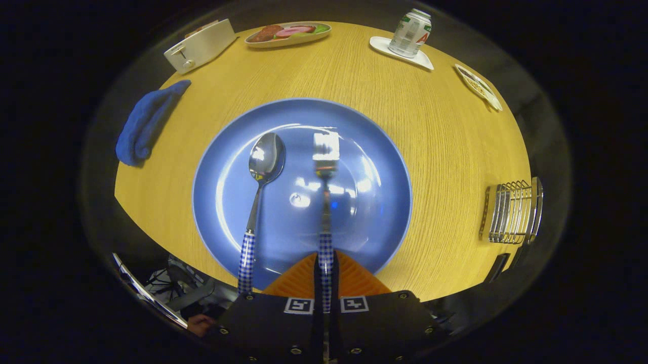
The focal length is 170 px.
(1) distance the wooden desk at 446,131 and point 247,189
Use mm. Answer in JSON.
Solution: {"result_mm": 251}
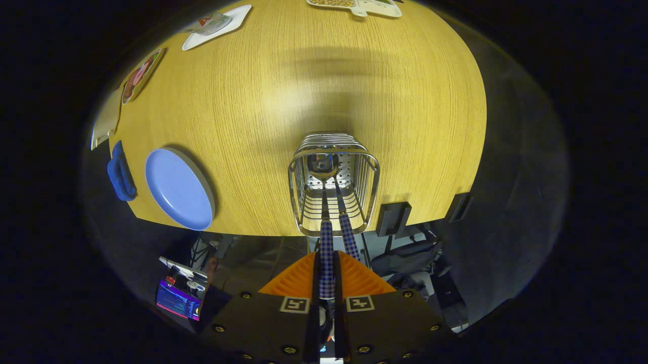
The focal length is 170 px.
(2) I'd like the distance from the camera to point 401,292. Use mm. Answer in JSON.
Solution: {"result_mm": 66}
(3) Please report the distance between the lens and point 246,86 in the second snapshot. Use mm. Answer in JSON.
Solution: {"result_mm": 167}
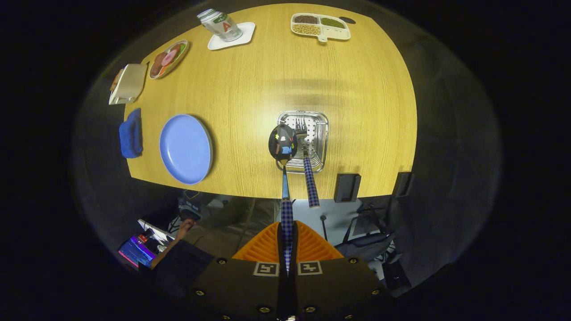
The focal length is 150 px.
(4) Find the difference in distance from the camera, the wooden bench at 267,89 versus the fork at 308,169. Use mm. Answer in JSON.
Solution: {"result_mm": 63}
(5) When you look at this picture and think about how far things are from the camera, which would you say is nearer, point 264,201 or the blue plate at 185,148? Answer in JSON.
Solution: {"result": "blue plate at 185,148"}
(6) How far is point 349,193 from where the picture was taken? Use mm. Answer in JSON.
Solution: {"result_mm": 328}
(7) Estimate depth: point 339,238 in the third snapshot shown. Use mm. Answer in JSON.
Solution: {"result_mm": 1251}
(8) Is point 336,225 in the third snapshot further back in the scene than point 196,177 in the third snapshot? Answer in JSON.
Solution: {"result": true}
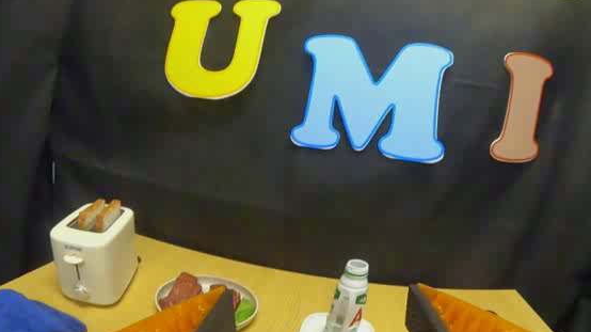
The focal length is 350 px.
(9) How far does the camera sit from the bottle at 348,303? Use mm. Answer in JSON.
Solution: {"result_mm": 542}
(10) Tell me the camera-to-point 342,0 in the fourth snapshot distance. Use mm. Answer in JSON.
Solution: {"result_mm": 811}
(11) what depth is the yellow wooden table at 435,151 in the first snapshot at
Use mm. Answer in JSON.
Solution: {"result_mm": 163}
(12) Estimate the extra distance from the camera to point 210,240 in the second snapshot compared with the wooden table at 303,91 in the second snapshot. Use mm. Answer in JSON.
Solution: {"result_mm": 1014}
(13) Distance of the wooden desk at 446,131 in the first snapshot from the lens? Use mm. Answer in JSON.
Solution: {"result_mm": 168}
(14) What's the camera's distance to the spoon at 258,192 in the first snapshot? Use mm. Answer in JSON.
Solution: {"result_mm": 144}
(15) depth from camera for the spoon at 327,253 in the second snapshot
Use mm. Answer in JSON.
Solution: {"result_mm": 127}
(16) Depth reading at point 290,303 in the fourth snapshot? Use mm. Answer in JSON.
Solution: {"result_mm": 726}
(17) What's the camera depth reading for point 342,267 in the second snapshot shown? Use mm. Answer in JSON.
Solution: {"result_mm": 108}
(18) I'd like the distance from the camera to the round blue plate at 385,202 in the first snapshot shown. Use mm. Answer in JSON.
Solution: {"result_mm": 143}
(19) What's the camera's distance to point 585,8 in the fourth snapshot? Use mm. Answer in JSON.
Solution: {"result_mm": 626}
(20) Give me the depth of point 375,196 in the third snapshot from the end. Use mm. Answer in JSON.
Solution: {"result_mm": 161}
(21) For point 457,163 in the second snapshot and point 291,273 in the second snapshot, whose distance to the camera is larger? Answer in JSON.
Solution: {"result": "point 457,163 in the second snapshot"}
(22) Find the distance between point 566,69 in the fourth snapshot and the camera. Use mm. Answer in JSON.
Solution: {"result_mm": 678}
